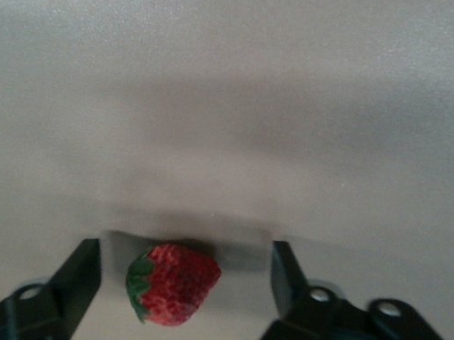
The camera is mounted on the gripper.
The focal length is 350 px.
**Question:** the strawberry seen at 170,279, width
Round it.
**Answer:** 3 cm

